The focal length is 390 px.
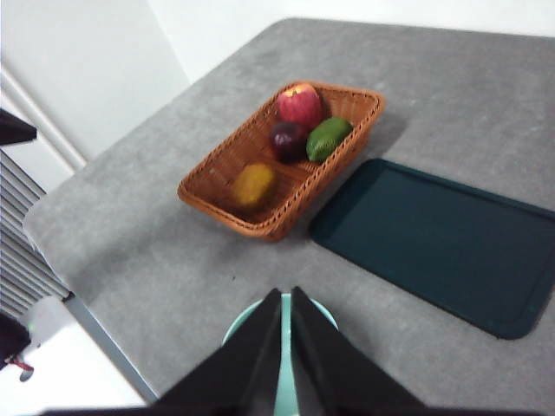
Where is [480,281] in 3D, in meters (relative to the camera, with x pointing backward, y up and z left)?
(-0.407, -0.077, -0.203)

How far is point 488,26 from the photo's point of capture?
0.705m

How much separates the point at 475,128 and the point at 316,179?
0.822 ft

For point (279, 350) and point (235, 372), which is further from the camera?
point (279, 350)

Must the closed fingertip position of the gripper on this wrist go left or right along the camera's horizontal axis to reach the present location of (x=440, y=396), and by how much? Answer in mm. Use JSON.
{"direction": "right", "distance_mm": 138}

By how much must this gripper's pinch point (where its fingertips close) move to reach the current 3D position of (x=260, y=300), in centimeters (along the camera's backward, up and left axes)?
(-35.0, -8.4, 3.0)

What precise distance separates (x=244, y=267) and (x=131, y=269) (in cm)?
18.1

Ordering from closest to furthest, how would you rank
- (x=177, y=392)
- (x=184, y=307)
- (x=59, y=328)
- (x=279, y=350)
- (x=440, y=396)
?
(x=177, y=392)
(x=279, y=350)
(x=440, y=396)
(x=184, y=307)
(x=59, y=328)

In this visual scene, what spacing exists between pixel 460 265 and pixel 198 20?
118.2cm

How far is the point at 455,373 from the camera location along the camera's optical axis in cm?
36.1

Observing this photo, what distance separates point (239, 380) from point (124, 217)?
636mm

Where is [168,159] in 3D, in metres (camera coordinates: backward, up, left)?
(-0.732, 0.088, 0.217)

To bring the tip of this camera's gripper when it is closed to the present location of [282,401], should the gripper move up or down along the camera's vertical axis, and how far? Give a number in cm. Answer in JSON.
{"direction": "down", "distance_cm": 16.1}

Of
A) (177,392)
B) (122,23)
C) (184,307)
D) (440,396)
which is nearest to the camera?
(177,392)

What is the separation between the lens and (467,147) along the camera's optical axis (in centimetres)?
53.8

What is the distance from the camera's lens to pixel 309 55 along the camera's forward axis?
843mm

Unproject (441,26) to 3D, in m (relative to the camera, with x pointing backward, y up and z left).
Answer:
(-0.761, 0.350, -0.304)

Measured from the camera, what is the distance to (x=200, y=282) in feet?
1.698

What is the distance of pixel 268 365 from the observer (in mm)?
91

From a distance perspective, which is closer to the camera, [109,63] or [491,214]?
[491,214]

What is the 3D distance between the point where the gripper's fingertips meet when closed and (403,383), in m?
0.301

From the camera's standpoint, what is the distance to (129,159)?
771 millimetres

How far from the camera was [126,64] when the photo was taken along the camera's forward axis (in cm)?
140.0

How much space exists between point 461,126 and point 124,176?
584 mm

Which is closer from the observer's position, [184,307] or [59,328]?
[184,307]

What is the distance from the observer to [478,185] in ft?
1.612

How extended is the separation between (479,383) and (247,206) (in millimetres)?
335
